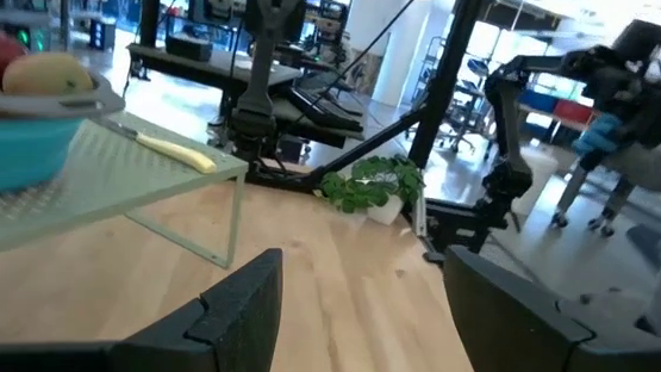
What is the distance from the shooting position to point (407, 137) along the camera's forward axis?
0.859 metres

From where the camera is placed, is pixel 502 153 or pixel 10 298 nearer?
pixel 10 298

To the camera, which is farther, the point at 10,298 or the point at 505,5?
the point at 505,5

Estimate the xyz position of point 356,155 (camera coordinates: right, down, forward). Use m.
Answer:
(0.055, -0.064, 0.824)

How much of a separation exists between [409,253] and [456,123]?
4909mm

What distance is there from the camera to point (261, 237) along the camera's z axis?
61.0cm

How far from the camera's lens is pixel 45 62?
0.292 m

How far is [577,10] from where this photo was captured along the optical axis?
16.126ft

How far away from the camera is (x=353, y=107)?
1.504 m

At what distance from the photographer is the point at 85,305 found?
39.1 cm

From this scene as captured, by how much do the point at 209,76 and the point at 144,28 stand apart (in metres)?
0.276

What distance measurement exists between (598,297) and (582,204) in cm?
237.6

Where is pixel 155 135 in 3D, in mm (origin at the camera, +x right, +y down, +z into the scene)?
(-218, -63, 477)

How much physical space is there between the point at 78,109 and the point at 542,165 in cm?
386.4

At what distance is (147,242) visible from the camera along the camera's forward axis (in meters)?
0.521

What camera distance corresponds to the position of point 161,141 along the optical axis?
0.426 metres

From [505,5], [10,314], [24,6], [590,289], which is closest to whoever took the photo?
[10,314]

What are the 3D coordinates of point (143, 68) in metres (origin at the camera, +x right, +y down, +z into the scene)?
(-0.594, -0.372, 1.216)

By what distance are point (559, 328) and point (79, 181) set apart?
0.357 metres

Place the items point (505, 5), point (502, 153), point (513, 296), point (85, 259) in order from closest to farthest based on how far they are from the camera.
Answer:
point (513, 296)
point (85, 259)
point (502, 153)
point (505, 5)

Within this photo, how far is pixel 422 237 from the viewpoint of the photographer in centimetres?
77.0

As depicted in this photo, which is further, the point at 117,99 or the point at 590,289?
the point at 590,289
